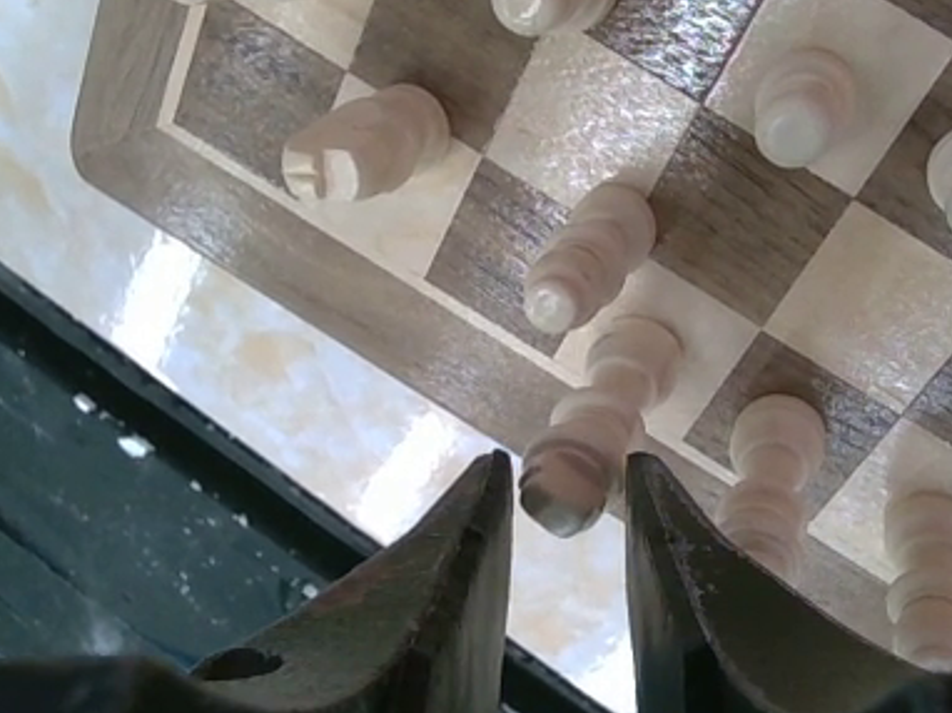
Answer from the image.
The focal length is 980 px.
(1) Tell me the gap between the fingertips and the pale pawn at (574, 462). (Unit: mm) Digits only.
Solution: 4
